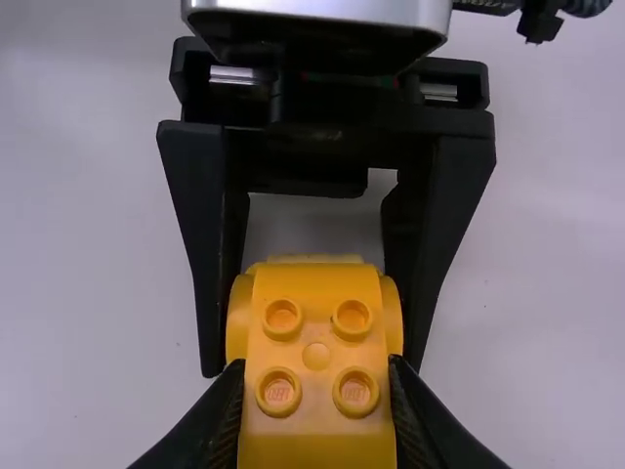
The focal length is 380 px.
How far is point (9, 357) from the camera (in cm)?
13.8
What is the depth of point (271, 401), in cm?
8.4
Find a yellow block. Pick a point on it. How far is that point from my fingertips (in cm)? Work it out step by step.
Where the fingertips would meet: pixel (316, 379), depth ≈ 9.5 cm
Yellow block: pixel (313, 326), depth ≈ 9.3 cm
Forward = object depth − fingertip depth = 9.3 − 9.5 = -0.2 cm
Right of the fingertips ≈ -0.1 cm
Down from the fingertips ≈ -1.4 cm
Total distance = √(forward² + right² + down²) = √((-0.2)² + (-0.1)² + (-1.4)²) = 1.4 cm
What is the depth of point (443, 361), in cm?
14.1
